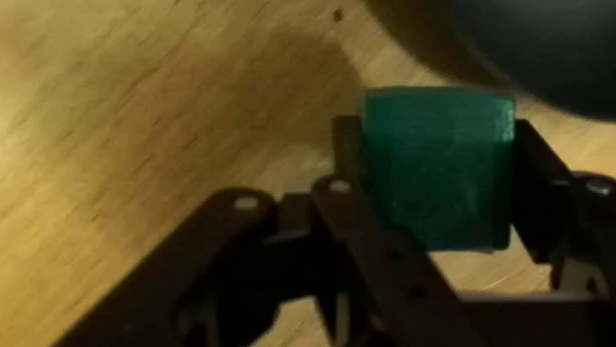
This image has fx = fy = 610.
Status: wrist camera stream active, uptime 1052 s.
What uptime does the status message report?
1052 s

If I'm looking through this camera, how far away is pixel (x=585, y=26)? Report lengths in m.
Roughly 0.220 m.

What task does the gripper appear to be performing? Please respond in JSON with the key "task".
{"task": "grasping a block"}

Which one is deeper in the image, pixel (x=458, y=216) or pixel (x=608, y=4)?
Pixel (x=608, y=4).

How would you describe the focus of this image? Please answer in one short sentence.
The image is somewhat blurry and lacks fine detail.

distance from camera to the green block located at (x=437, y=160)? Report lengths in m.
Roughly 0.142 m.

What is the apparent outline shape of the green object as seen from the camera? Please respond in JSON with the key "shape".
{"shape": "roughly square"}

